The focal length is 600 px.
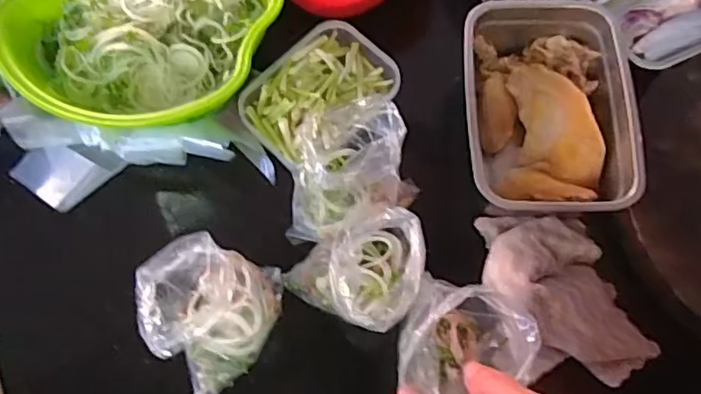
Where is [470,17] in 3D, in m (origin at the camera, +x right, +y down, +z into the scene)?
(0.116, -0.175, 0.581)

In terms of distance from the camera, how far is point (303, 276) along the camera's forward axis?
574 mm

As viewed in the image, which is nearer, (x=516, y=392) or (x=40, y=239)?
(x=516, y=392)

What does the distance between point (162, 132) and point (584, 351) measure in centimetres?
43.3

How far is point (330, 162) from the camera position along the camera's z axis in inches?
22.60

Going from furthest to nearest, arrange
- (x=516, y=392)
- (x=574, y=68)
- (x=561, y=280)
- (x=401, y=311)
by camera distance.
(x=574, y=68), (x=561, y=280), (x=401, y=311), (x=516, y=392)

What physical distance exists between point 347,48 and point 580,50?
235 mm

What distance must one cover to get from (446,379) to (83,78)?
1.440 feet

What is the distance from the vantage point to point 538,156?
1.975 feet

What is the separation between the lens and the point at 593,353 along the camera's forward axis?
0.53 metres

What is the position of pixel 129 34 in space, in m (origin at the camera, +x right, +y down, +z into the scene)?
(-0.214, -0.159, 0.568)

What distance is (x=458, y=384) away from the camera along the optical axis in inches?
20.23

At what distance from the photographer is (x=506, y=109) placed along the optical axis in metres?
0.62

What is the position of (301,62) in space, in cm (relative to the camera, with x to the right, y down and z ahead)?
(-5.0, -13.7, 60.1)

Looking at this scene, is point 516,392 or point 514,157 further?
point 514,157

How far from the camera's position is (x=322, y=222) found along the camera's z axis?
55.9 cm

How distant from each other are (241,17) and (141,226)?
26.0 centimetres

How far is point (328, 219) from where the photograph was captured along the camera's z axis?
56.0 cm

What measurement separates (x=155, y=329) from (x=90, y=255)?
264 millimetres

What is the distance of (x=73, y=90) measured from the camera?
1.923ft

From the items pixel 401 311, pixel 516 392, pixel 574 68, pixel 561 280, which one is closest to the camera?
pixel 516 392

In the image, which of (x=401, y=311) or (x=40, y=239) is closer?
(x=401, y=311)

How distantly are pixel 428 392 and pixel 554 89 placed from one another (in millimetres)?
331
